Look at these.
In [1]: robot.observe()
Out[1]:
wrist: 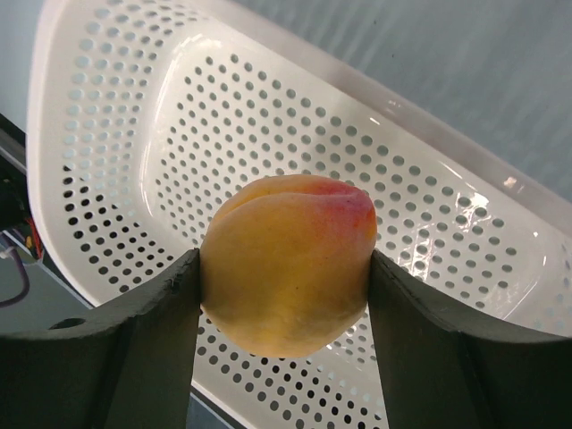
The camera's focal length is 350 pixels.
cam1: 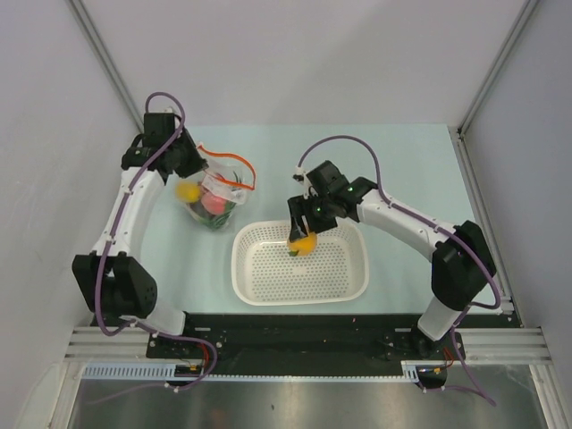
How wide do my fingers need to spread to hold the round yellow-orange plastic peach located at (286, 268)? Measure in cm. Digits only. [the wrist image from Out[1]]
6.3
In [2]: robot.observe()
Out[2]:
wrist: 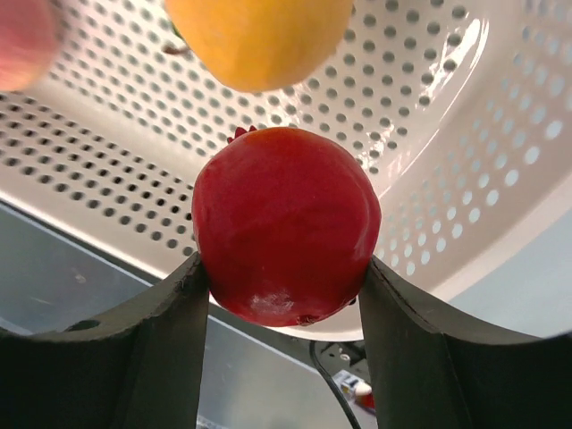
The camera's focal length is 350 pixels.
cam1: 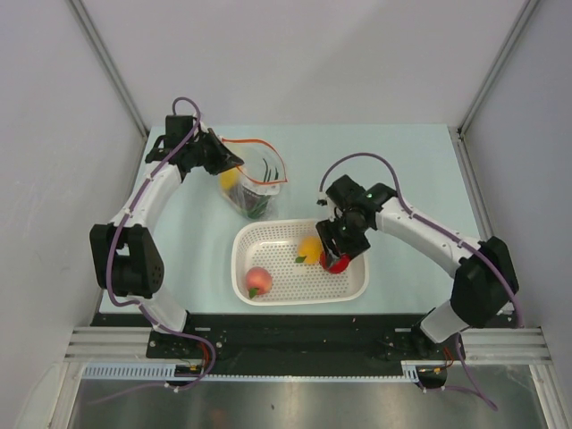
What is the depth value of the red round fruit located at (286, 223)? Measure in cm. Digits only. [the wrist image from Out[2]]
11.0
